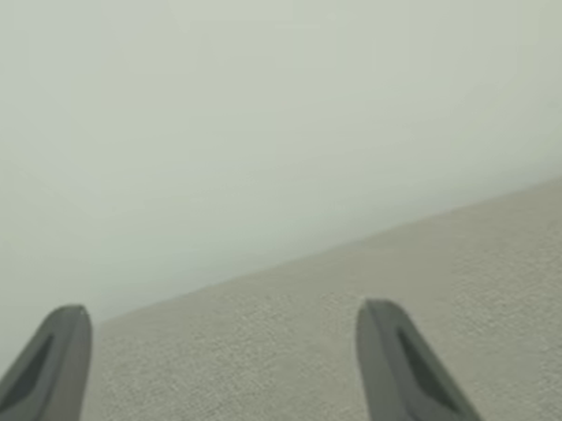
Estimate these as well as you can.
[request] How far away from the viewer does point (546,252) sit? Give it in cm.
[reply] 50.4 cm from the camera.
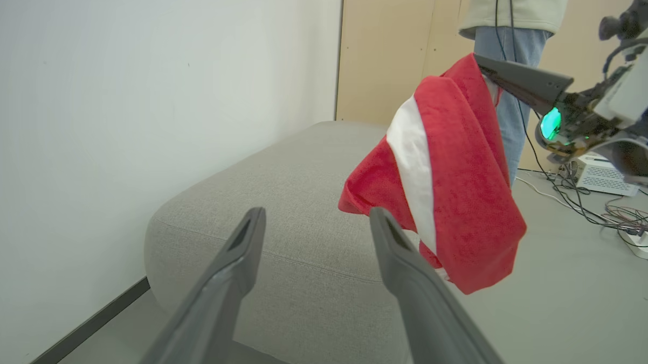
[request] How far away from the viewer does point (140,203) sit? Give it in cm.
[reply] 70.0 cm from the camera.
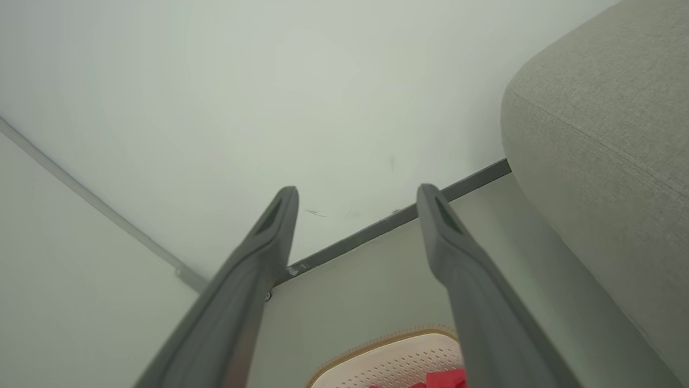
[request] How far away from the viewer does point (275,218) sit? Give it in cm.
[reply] 9.3 cm from the camera.
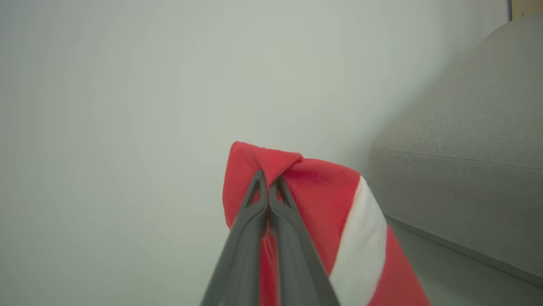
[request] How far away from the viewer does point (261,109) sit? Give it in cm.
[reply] 62.7 cm from the camera.
